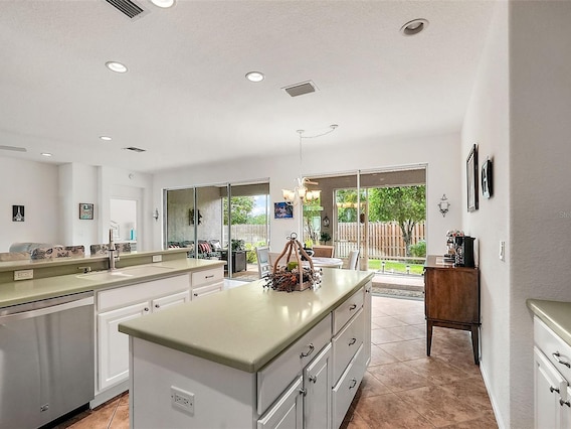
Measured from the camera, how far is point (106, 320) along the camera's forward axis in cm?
218

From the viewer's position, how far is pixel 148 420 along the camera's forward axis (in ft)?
4.01

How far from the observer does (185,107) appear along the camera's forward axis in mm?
3553

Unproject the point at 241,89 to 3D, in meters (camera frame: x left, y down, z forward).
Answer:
(0.47, -1.32, 3.10)

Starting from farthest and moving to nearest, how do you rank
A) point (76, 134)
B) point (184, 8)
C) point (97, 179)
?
point (97, 179) > point (76, 134) > point (184, 8)

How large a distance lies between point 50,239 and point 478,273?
829cm

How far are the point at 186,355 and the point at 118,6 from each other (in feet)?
6.98

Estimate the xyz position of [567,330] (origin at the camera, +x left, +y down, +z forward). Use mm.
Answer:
(-1115, 461, 1220)

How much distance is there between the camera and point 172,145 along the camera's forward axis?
5370 mm

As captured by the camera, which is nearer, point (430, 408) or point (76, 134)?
point (430, 408)

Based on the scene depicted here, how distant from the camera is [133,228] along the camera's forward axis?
7.95 metres

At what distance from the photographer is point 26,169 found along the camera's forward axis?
6321mm

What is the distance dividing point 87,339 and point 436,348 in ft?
10.8

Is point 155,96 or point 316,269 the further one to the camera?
point 155,96

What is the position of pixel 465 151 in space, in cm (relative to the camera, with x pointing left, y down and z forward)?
(-240, -84, 405)

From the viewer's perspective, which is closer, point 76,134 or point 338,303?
point 338,303

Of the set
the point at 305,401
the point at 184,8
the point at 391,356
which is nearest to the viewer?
the point at 305,401

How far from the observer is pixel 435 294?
9.64 feet

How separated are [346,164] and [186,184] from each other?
14.1 feet

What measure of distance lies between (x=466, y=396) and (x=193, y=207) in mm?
6842

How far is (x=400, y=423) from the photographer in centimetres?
203

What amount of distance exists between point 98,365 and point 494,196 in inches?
121

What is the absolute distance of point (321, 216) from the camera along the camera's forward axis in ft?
20.7
